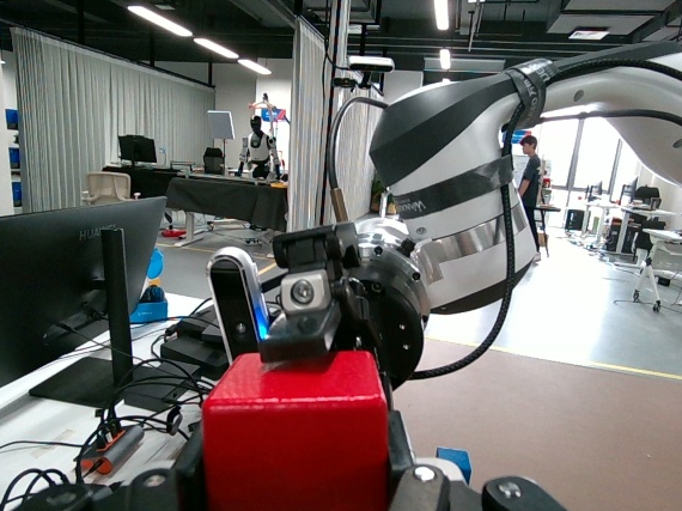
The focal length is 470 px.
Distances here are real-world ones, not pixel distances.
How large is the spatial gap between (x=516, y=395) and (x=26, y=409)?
103.8cm

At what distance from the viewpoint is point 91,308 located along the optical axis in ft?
3.276

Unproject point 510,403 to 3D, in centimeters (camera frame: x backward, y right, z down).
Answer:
(-105.6, 38.6, 33.8)

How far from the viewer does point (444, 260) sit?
352 mm

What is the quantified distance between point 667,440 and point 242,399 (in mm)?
1138

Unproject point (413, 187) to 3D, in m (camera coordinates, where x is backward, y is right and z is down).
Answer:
(-0.351, 0.054, -0.051)

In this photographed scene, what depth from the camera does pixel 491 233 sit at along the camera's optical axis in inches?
13.50

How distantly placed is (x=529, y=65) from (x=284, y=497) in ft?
1.148

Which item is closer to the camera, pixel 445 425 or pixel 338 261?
pixel 338 261

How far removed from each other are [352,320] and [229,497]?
123 mm

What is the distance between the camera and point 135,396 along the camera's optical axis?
36.07 inches

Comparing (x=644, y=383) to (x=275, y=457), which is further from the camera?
(x=644, y=383)

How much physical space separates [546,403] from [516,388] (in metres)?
0.083

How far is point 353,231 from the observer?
265mm

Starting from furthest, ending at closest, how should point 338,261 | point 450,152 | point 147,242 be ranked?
1. point 147,242
2. point 450,152
3. point 338,261

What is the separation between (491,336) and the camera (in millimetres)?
376

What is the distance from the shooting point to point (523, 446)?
2.913 ft

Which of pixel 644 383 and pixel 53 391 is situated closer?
pixel 53 391

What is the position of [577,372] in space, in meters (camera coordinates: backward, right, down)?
(-1.257, 0.640, 0.318)

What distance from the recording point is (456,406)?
3.346 feet

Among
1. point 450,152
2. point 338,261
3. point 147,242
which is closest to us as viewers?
point 338,261

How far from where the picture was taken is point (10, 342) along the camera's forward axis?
79.2 cm

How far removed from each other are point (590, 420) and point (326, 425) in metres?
1.090
